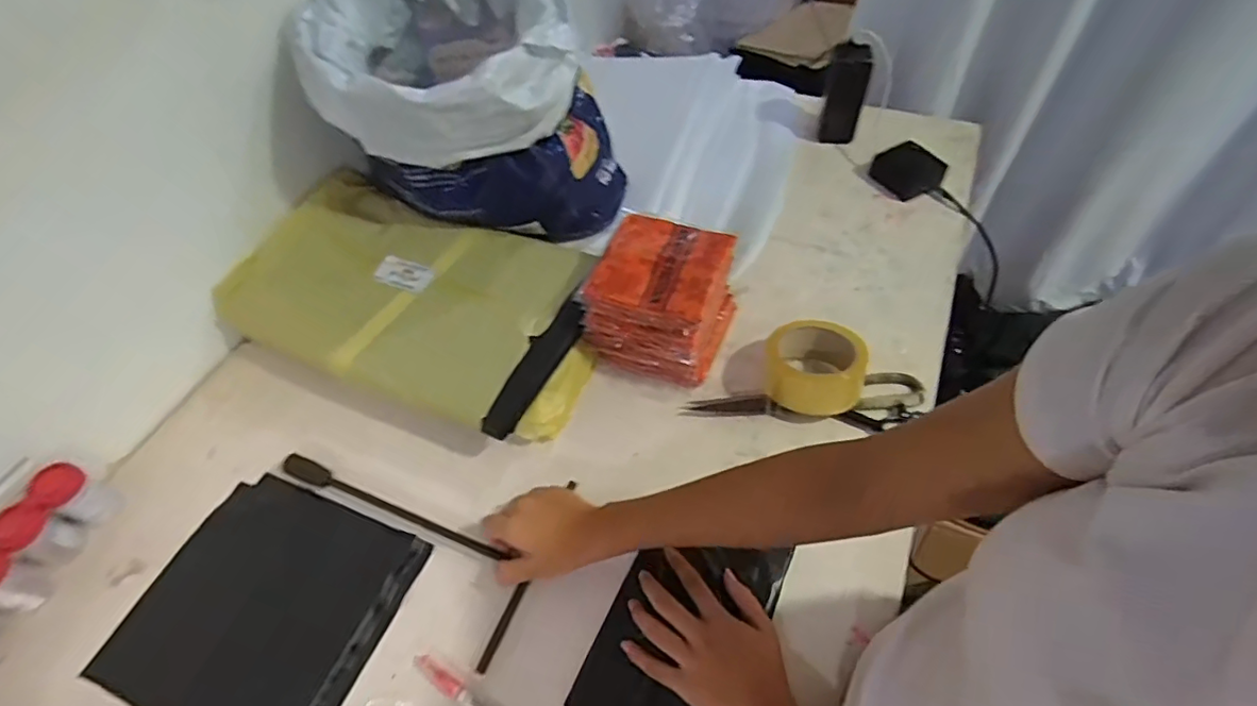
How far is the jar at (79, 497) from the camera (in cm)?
60.3
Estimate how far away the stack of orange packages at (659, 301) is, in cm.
68.1
